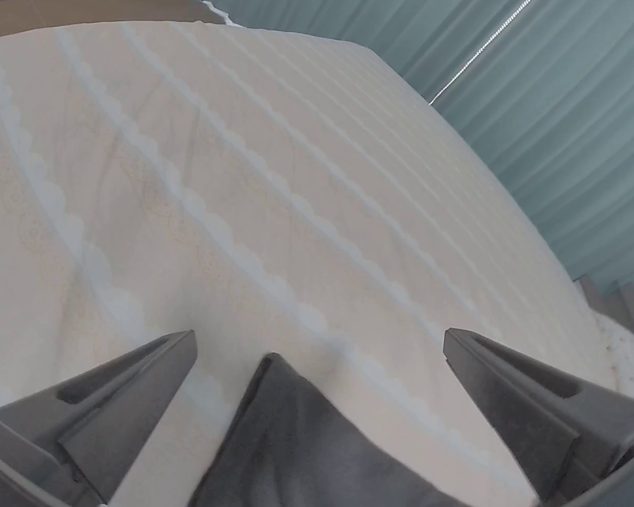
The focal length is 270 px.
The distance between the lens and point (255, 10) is 117.5 cm.
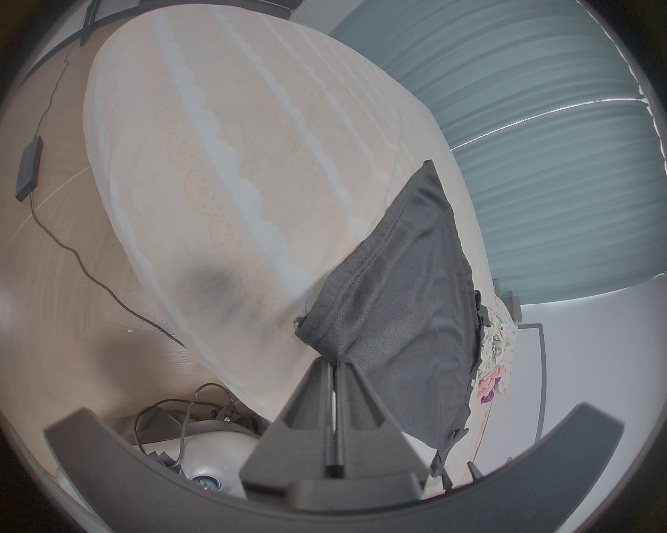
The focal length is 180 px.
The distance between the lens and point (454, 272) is 31.0 cm.
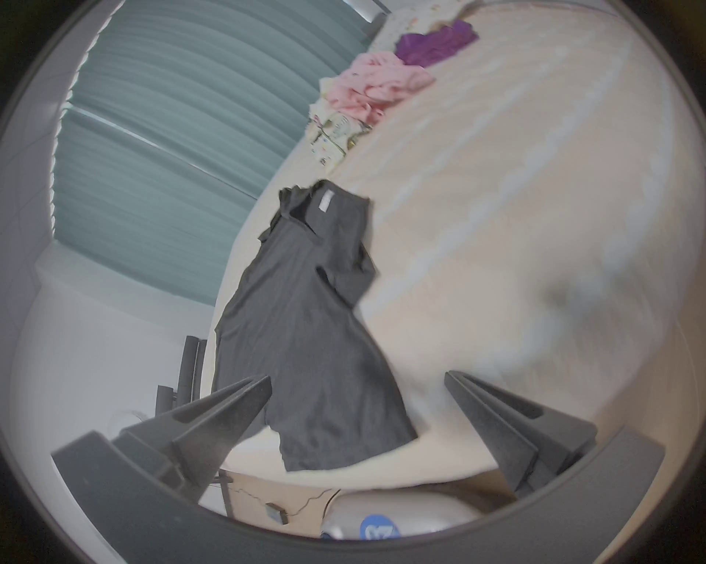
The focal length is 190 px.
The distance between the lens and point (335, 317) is 15.7 cm.
